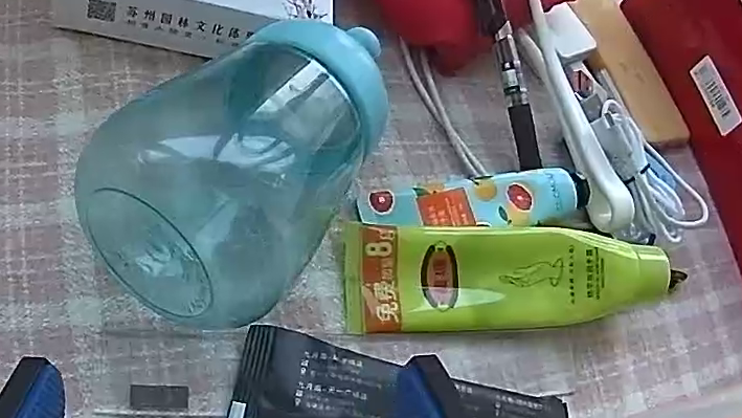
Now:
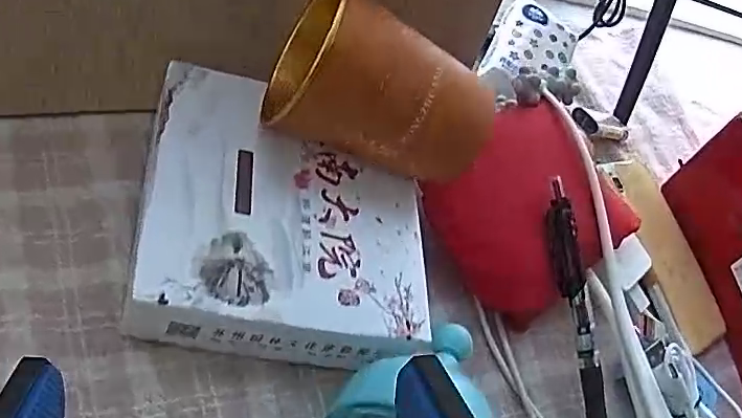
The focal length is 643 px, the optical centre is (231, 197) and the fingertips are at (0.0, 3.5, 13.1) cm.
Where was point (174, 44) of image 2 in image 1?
out of view
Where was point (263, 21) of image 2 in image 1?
out of view
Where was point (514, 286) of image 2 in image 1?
[433, 21]
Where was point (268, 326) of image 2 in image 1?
[173, 1]
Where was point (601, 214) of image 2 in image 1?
out of view
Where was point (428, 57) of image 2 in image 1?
out of view
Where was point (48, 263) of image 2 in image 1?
out of view
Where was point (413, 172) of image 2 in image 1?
out of view
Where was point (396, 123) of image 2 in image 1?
out of view
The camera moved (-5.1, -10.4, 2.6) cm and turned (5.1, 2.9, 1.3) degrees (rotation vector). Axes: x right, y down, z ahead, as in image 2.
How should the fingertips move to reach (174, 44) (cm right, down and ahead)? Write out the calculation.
Same point in image 1: out of view, so can't triangulate
Depth by eye ~ 28.9 cm
Right of the camera = (x - centre x) * depth / focal length = (174 - 231) * 28.9 / 643 = -2.6 cm
Down from the camera = (y - centre y) * depth / focal length = (44 - 197) * 28.9 / 643 = -6.9 cm
Offset = (right, down, depth) - fingertips = (-2.6, -6.9, 28.9) - (0.0, 3.5, 13.1) = (-2.6, -10.4, 15.8) cm
Would closing now pinch that exact spot? no
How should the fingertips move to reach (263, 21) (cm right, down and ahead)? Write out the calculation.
Same point in image 1: out of view, so can't triangulate
Depth by eye ~ 29.3 cm
Right of the camera ~ 1.5 cm
Down from the camera ~ -8.2 cm
Offset = (right, down, depth) - fingertips = (1.5, -8.2, 29.3) - (0.0, 3.5, 13.1) = (1.5, -11.7, 16.2) cm
Would closing now pinch that exact spot? no
